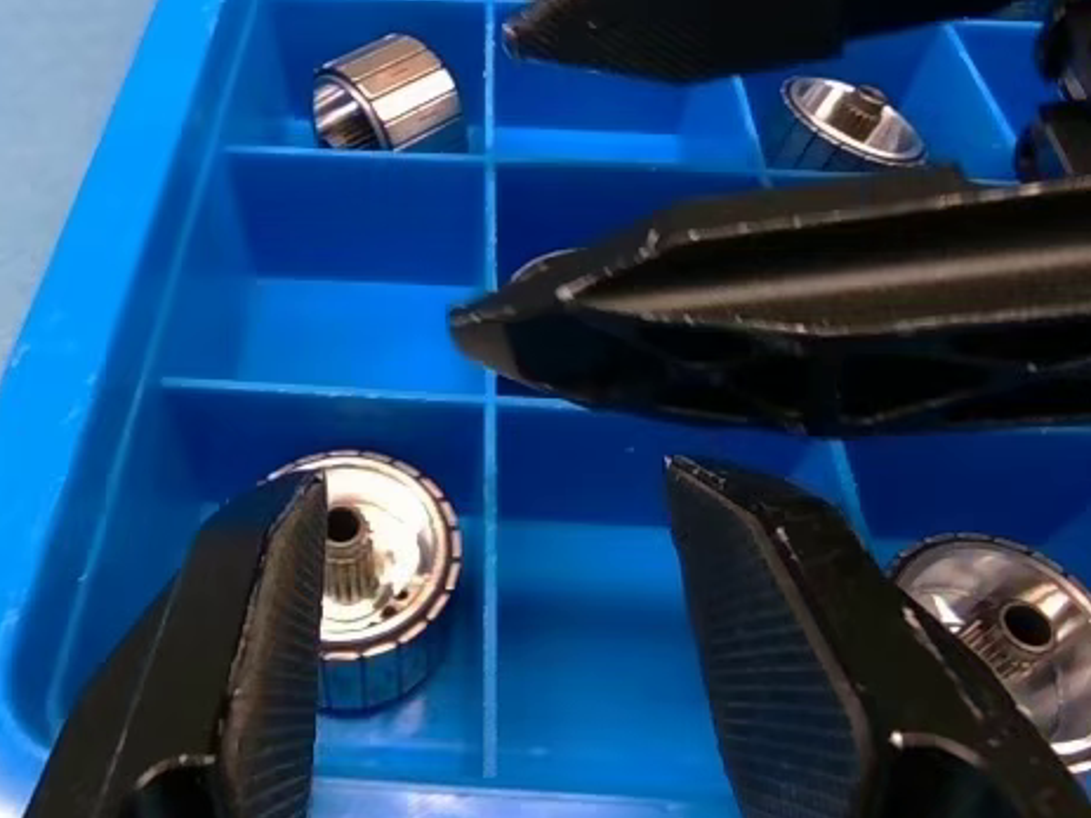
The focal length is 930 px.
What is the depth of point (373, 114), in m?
0.19
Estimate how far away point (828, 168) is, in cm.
20.4
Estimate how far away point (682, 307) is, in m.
0.09
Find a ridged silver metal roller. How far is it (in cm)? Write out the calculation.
Position in the image: (394, 526)
Endpoints: (356, 451), (405, 693)
Size in pixels = √((405 − 356)² + (693 − 451)²) = 247 px
Actual size ≈ 3.9 cm
Depth = focal length × actual size / size in pixels = 930 × 3.9 / 247 = 14.7 cm
